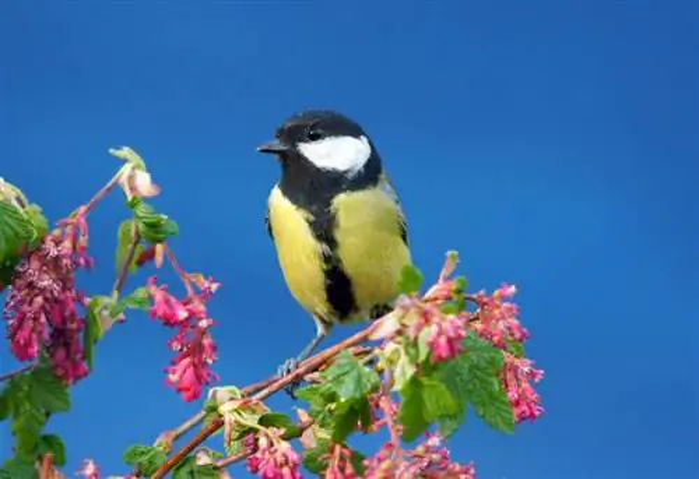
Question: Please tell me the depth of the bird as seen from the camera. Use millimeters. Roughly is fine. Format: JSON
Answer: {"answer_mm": 678}

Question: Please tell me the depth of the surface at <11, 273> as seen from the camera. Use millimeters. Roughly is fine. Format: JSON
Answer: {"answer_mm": 448}

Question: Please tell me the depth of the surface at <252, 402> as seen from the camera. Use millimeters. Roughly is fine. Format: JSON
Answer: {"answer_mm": 466}

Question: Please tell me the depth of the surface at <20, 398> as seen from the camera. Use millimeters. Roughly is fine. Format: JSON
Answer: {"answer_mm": 452}

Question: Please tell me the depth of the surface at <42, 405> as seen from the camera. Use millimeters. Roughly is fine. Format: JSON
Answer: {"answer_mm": 451}

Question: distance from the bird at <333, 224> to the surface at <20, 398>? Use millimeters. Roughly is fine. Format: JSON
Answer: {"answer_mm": 243}

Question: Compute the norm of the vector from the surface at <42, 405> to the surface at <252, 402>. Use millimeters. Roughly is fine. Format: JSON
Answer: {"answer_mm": 56}

